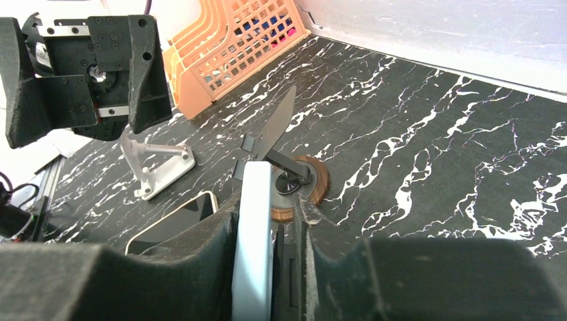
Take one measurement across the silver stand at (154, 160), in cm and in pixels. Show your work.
Actual size ≈ 9.9 cm
Endpoints: (130, 168), (190, 149)
Apparent size = sqrt((190 - 130)^2 + (168 - 149)^2) = 63 px
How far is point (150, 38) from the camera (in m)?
0.271
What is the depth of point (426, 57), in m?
0.406
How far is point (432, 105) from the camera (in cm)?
34.6
